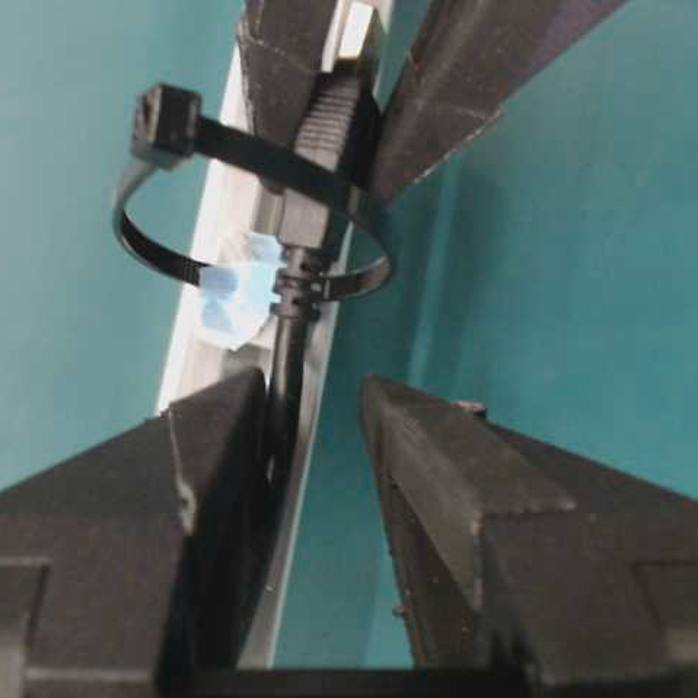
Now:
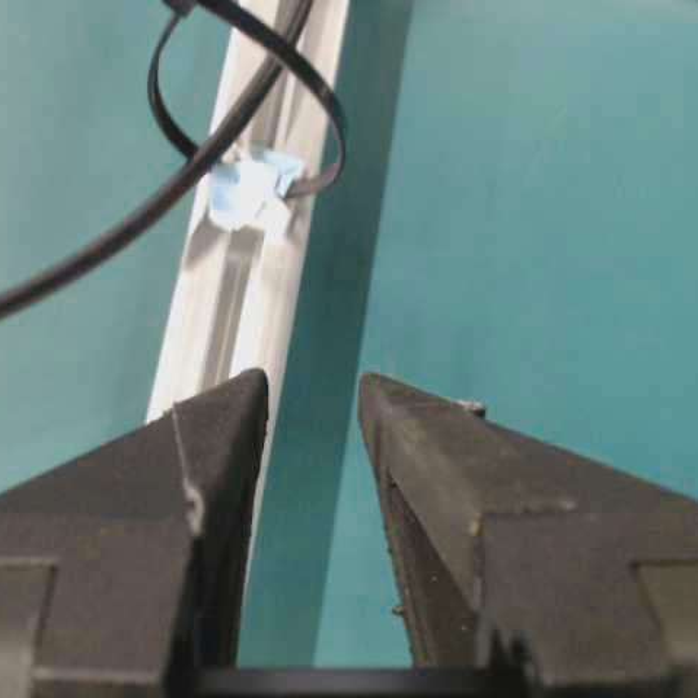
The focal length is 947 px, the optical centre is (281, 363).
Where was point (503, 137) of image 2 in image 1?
[583, 184]
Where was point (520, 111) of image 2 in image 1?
[607, 147]
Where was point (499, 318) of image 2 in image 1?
[570, 432]
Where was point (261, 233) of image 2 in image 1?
[267, 352]
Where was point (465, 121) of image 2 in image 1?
[535, 162]
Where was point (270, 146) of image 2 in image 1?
[276, 235]
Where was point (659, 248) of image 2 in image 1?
out of view
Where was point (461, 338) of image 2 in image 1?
hidden
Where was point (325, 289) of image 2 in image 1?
[349, 396]
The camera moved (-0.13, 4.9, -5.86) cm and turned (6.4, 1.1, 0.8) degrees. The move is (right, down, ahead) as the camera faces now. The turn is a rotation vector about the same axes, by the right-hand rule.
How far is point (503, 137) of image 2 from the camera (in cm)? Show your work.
Match in image 1: (583, 184)
Lens distortion: small
With the camera's turn undone = (583, 184) rotated by (-6.4, -1.1, -0.8) degrees = (557, 288)
Parallax in y = 288 - 137 = 151 px
Pixels from centre = 288 - 363 = -75 px
Depth = (focal length * move down - pixels from centre * move ahead) / parallax = (947 * 4.9 - (-75) * (-5.86)) / 151 = (4640.3 - 439.5) / 151 = 4200.8 / 151 = 27.8 cm
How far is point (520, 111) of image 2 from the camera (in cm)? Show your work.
Match in image 1: (607, 147)
Lens distortion: small
With the camera's turn undone = (607, 147) rotated by (-6.4, -1.1, -0.8) degrees = (579, 253)
Parallax in y = 253 - 111 = 142 px
Pixels from centre = 253 - 363 = -110 px
Depth = (focal length * move down - pixels from centre * move ahead) / parallax = (947 * 4.9 - (-110) * (-5.86)) / 142 = (4640.3 - 644.6) / 142 = 3995.7 / 142 = 28.1 cm
